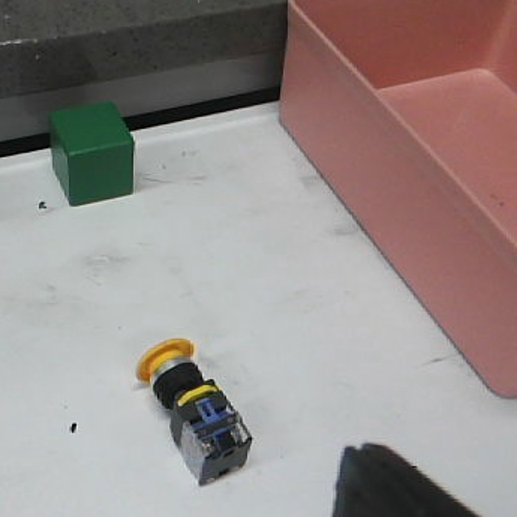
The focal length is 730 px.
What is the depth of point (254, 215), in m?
0.533
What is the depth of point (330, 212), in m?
0.538
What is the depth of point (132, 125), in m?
0.587
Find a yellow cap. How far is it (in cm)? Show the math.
Location: (171, 349)
Opposite edges: (136, 372), (190, 340)
Apparent size = √((190 − 136)² + (372 − 340)²) = 63 px
True size ≈ 3.6 cm
Distance from the camera = focal length × true size ÷ apparent size = 730 × 3.6 ÷ 63 = 41.7 cm
